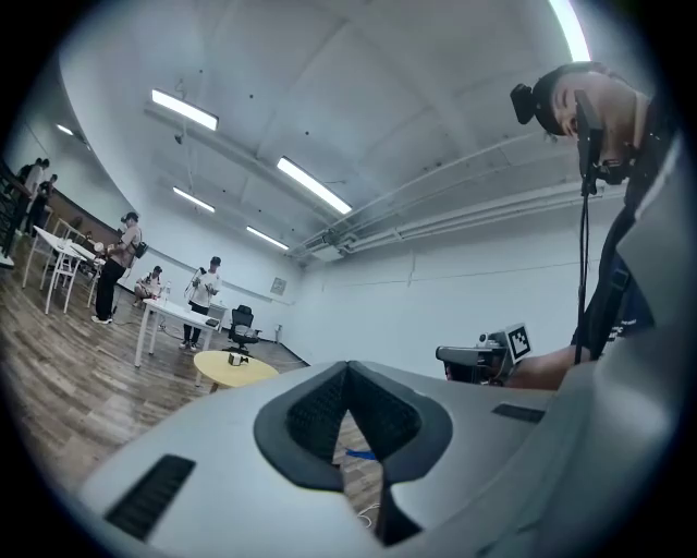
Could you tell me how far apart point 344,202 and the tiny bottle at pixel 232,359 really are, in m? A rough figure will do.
2.40m.
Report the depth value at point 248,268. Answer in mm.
5258mm.
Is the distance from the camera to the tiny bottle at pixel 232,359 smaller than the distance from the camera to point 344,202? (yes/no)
Yes.
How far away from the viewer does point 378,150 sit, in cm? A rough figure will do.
235cm.
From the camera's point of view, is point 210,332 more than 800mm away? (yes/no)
Yes.
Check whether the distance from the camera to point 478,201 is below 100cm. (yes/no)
No.
